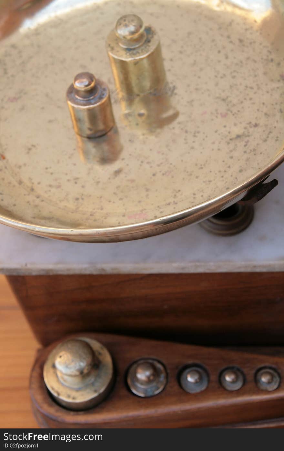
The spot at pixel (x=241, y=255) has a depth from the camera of 41.7 cm.
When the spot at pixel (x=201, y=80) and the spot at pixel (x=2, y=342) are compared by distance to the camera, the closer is the spot at pixel (x=201, y=80).
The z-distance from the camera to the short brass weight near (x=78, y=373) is 43.3 cm.
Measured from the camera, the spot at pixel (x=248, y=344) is 48.1 cm away.
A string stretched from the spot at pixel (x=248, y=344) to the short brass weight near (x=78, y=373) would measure 10.1 cm.
